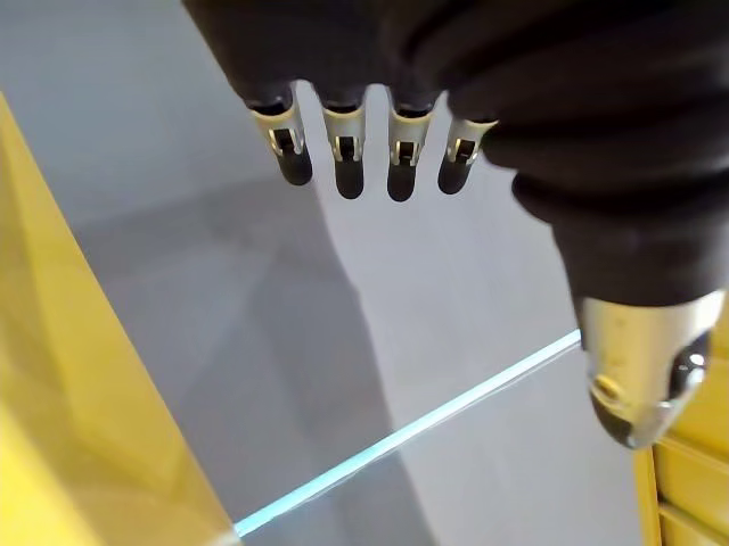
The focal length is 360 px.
<question>From this vantage point, how far off is the surface at (x=645, y=245)? Reply in plain English.</question>
<answer>About 6.2 cm from the camera.</answer>
<question>What's the distance to the surface at (x=375, y=436) from the camera position? Reply in plain English.</question>
<answer>The surface at (x=375, y=436) sits about 73.9 cm away.</answer>
<question>I'm wondering how far the surface at (x=645, y=245) is from the surface at (x=375, y=436). Reply in plain English.</question>
<answer>About 74.4 cm apart.</answer>
<question>distance camera the surface at (x=406, y=337)
Reply in plain English.</question>
<answer>That's 70.6 cm.</answer>
<question>What is the direct line distance between the surface at (x=491, y=142) and the surface at (x=406, y=337)? Reply in plain English.</question>
<answer>Estimated: 64.7 cm.</answer>
<question>Report the point-to-point distance between the surface at (x=591, y=325) and the surface at (x=527, y=455). Reply in plain English.</question>
<answer>Approximately 90.2 cm.</answer>
<question>By what amount is the surface at (x=527, y=455) deeper than the surface at (x=491, y=142)? Reply in plain English.</question>
<answer>Close to 77.0 cm.</answer>
